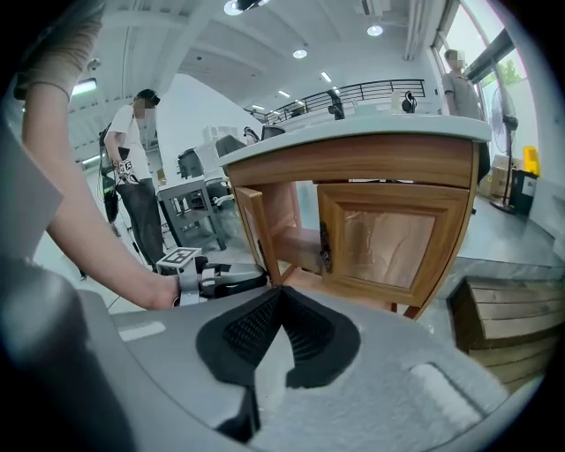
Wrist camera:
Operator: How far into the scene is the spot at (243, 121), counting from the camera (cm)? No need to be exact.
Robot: Its depth is about 365 cm.
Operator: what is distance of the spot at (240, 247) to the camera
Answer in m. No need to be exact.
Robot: About 1.32 m from the camera.
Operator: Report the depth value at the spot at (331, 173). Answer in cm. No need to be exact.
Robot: The spot at (331, 173) sits about 22 cm away.
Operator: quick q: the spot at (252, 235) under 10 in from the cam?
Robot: nope
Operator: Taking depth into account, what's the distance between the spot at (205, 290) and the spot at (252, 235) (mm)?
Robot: I get 275 mm.
